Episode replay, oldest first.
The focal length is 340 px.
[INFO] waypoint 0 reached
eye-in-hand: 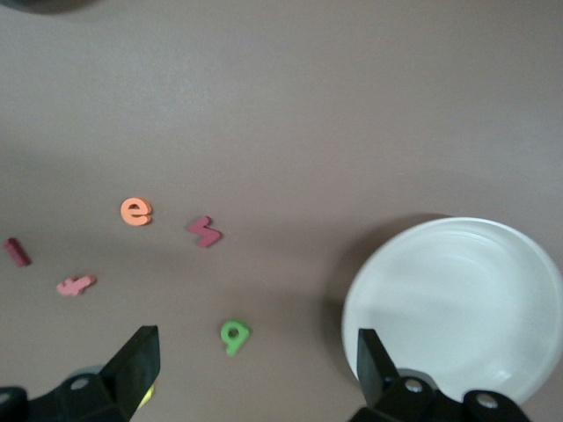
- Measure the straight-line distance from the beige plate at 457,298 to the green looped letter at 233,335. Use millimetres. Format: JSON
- {"estimate_mm": 219}
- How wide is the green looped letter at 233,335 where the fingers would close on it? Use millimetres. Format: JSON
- {"estimate_mm": 27}
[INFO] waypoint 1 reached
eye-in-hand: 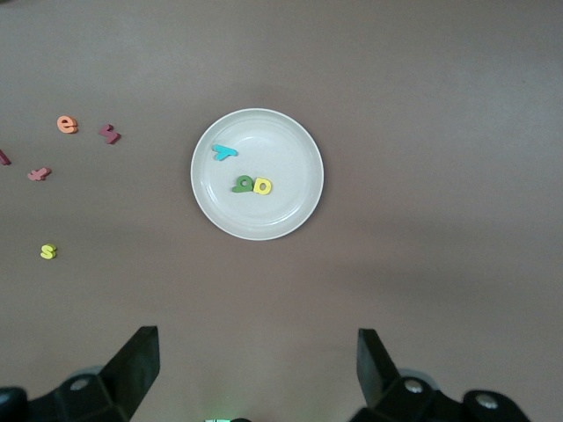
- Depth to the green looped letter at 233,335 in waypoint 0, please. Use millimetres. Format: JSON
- {"estimate_mm": 334}
